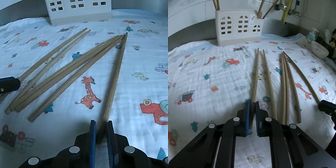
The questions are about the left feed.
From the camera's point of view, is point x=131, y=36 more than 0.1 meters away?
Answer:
yes
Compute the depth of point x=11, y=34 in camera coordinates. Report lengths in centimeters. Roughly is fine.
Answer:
43 centimeters
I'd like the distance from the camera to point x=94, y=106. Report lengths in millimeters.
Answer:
146 millimeters
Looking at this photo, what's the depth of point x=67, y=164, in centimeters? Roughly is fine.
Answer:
6 centimeters
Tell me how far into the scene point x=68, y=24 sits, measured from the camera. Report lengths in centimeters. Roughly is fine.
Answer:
36 centimeters
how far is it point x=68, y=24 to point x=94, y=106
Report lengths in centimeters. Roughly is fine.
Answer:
30 centimeters
